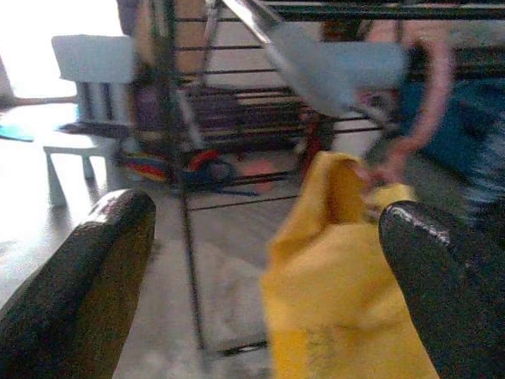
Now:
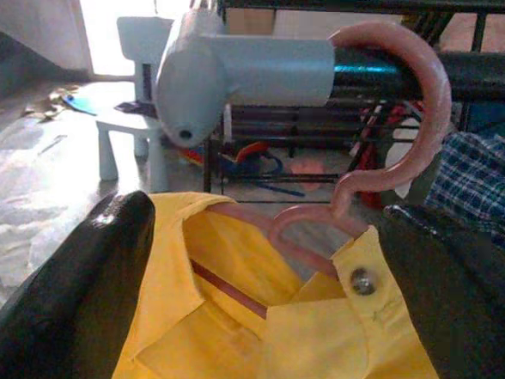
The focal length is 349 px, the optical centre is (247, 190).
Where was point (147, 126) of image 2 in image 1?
[97, 145]
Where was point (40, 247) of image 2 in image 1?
out of view
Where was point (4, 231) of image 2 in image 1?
out of view
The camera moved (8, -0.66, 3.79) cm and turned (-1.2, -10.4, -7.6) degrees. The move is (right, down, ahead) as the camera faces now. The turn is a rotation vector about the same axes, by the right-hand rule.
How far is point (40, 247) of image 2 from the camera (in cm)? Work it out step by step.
In image 1: out of view, so can't triangulate
Depth ≈ 106.4 cm
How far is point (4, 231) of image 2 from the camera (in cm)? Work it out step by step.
In image 1: out of view, so can't triangulate
Depth ≈ 110.2 cm
